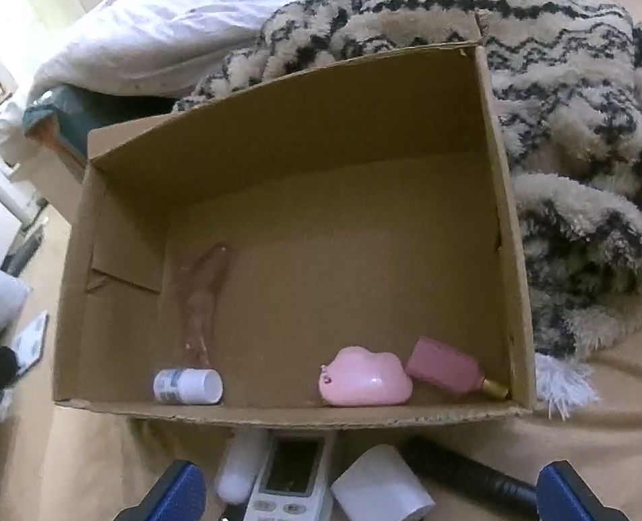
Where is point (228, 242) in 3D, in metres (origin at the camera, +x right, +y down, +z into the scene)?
(-0.074, -0.016, 0.330)

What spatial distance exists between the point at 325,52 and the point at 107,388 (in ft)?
1.245

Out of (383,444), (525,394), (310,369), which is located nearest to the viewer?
(525,394)

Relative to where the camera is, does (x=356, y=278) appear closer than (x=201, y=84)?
Yes

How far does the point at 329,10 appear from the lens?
1.410ft

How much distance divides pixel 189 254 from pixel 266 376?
132 millimetres

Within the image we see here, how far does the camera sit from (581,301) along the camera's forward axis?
214 millimetres

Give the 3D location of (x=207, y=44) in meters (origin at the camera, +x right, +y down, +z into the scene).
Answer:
(-0.159, -0.302, 0.502)

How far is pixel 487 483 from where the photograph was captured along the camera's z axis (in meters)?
0.177

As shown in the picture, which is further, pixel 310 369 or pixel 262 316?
pixel 262 316

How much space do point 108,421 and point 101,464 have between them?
1.55 inches

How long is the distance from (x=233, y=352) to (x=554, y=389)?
0.216 metres

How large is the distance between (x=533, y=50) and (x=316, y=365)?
0.357 meters

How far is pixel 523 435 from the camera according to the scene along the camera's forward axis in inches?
7.45

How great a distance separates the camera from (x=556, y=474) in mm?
81

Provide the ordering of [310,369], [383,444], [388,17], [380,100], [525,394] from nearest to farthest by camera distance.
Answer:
[525,394] → [383,444] → [380,100] → [310,369] → [388,17]

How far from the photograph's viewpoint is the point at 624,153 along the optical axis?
0.687ft

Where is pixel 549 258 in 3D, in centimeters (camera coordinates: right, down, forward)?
(13.4, -0.6, 22.0)

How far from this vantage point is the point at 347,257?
0.284m

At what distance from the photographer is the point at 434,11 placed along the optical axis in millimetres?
376

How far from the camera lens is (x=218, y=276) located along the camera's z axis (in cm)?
32.0

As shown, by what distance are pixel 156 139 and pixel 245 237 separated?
0.347ft

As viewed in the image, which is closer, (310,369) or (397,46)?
(310,369)
